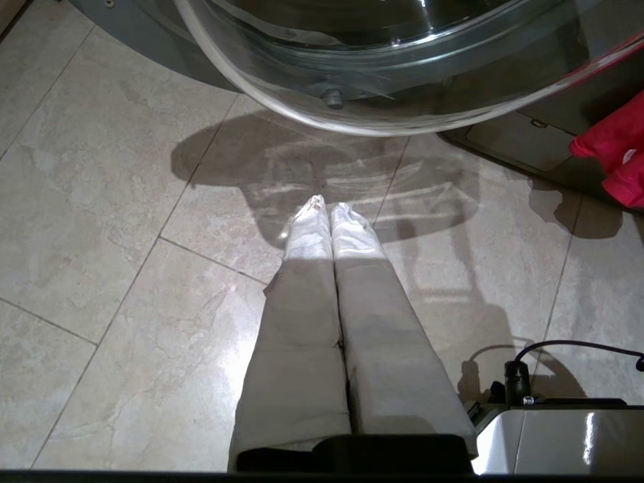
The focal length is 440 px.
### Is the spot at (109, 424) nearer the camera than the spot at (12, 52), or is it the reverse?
The spot at (109, 424)

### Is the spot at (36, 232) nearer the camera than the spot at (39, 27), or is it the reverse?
The spot at (36, 232)

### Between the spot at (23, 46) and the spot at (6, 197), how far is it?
Approximately 31.7 centimetres

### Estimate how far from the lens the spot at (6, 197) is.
Approximately 73.2 centimetres

